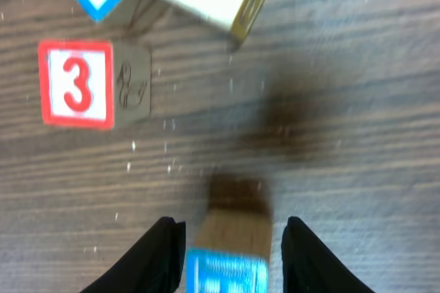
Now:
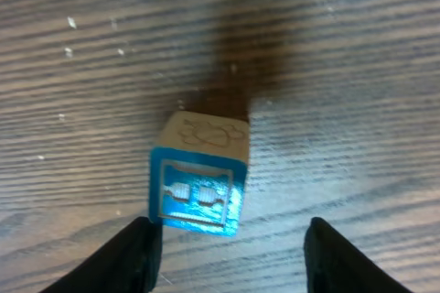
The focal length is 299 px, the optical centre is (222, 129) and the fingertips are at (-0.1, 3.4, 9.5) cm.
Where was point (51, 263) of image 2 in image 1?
out of view
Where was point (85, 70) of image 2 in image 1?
[139, 181]
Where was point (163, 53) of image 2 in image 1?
[202, 171]
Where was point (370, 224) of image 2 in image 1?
out of view
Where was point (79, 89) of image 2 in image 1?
[133, 195]
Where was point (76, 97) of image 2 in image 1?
[130, 201]
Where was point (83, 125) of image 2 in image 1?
[133, 224]
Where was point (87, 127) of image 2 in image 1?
[136, 226]
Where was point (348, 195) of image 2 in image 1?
out of view
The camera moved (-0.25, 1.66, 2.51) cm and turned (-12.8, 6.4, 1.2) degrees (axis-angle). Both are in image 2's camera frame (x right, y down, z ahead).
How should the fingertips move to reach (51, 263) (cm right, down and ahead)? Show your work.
Match in image 1: out of view, so can't triangulate
Estimated depth ≈ 15.7 cm
Right of the camera = (x − centre x) × depth ÷ focal length = (51 − 222) × 15.7 ÷ 299 = -9.0 cm
Down from the camera = (y − centre y) × depth ÷ focal length = (263 − 129) × 15.7 ÷ 299 = 7.0 cm
Offset = (right, down, depth) − fingertips = (-9.0, 7.0, 15.7) − (-0.1, 3.4, 9.5) = (-8.9, 3.6, 6.2) cm
If I closed now, would that point be between the fingertips? no
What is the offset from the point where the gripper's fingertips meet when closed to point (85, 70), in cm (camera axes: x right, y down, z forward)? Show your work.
Match in image 1: (139, 181)
Lens distortion: small
With the camera's turn undone = (139, 181) rotated by (12.8, -6.4, -1.2) degrees = (104, 116)
Parallax in y = 116 − 70 = 46 px
Pixels from centre = 116 − 129 = -13 px
Depth = (focal length × move down − pixels from centre × move ahead) ÷ parallax = (299 × 1.66 − (-13) × 2.51) ÷ 46 = (496.34 − (-32.63)) ÷ 46 = 528.97 ÷ 46 = 11.5 cm
Right of the camera = (x − centre x) × depth ÷ focal length = (85 − 222) × 11.5 ÷ 299 = -5.3 cm
Down from the camera = (y − centre y) × depth ÷ focal length = (70 − 129) × 11.5 ÷ 299 = -2.3 cm
Offset = (right, down, depth) − fingertips = (-5.3, -2.3, 11.5) − (-0.1, 3.4, 9.5) = (-5.2, -5.7, 2.0) cm
If I closed now, would that point be between the fingertips? no
